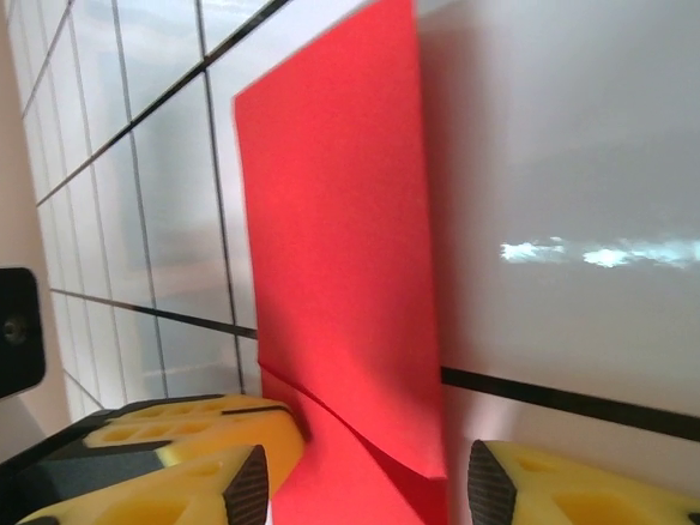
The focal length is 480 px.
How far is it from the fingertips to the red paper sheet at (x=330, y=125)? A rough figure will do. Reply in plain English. My estimate: 8 cm.
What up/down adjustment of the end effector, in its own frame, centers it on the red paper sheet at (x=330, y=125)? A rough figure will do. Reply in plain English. It's 6 cm up.
